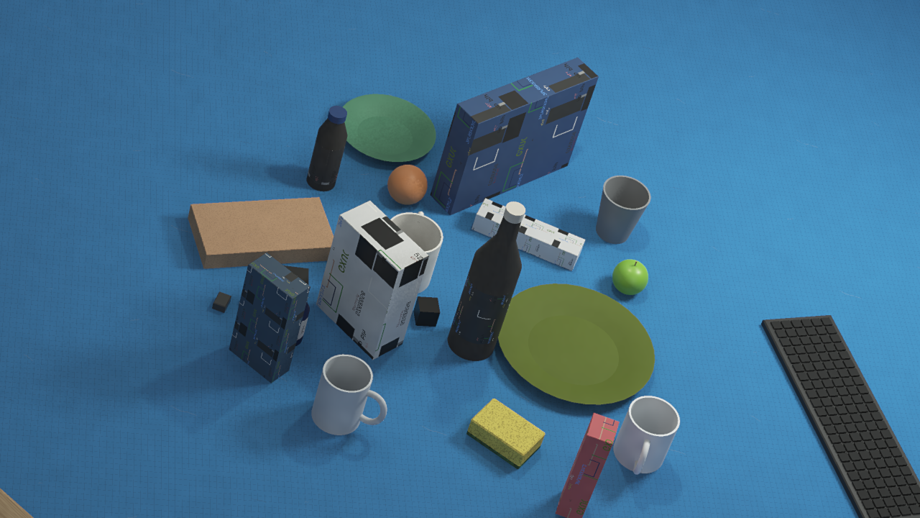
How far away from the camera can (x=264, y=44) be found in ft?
13.17

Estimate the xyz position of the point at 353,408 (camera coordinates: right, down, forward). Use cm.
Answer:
(-15.8, 22.2, 337.5)

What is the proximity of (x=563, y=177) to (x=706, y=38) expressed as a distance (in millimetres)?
551

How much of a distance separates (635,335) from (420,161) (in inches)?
19.75

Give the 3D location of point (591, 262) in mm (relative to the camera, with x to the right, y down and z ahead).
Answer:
(221, 7, 3806)

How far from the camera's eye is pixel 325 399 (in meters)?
3.37

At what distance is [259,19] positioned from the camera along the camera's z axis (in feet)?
13.32

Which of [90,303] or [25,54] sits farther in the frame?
[25,54]

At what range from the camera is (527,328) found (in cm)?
365.4

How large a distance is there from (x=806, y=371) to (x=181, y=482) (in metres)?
1.07

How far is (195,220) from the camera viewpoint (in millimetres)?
3623

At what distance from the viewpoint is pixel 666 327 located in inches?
147.08

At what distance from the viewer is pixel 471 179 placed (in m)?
3.77

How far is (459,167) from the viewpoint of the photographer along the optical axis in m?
3.74

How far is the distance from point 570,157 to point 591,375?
49.5 cm

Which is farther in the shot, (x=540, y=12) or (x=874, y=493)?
(x=540, y=12)

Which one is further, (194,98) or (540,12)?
(540,12)
